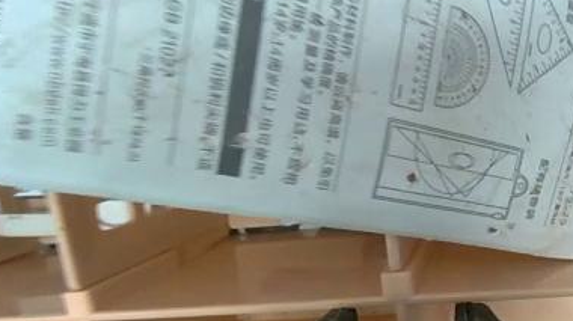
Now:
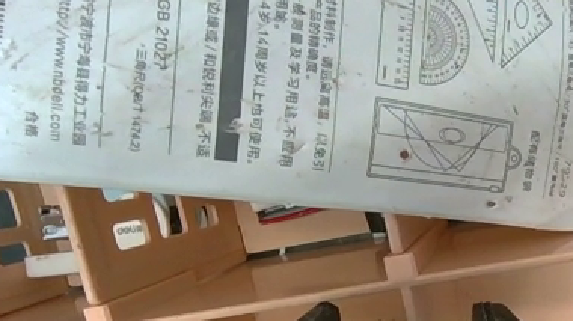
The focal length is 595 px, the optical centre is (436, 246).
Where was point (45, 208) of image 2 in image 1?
hidden
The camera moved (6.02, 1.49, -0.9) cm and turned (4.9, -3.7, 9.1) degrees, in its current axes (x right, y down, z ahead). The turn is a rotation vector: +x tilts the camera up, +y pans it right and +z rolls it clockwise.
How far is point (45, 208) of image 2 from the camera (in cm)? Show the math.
In image 1: hidden, so can't triangulate
Depth ≈ 22.9 cm
